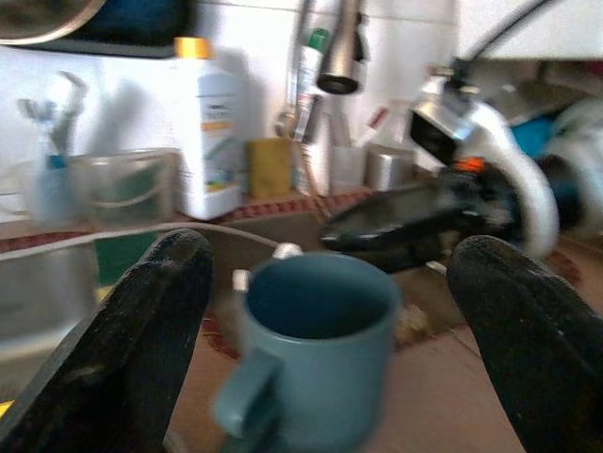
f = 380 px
Does the bottle near (205, 90) surpass 6 cm in width? (Y/N) Y
How far into the scene is the bottle near (205, 90), counting from the camera? Answer in cm. 45 cm
I'd like the real length of the bottle near (205, 90), please. Answer in cm. 22 cm
How far into the scene is the mug, counting from the camera? Answer in cm. 17 cm
